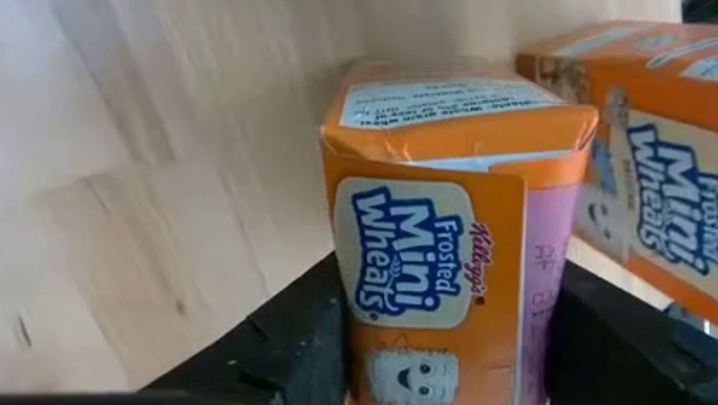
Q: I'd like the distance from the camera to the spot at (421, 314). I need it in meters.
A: 0.085 meters
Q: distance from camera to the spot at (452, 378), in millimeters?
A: 88 millimeters
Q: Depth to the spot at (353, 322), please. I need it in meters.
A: 0.088 meters
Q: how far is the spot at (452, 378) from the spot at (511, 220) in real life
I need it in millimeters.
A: 27 millimeters
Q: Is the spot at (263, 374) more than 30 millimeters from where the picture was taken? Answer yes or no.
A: Yes
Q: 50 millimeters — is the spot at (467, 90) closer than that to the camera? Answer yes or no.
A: No
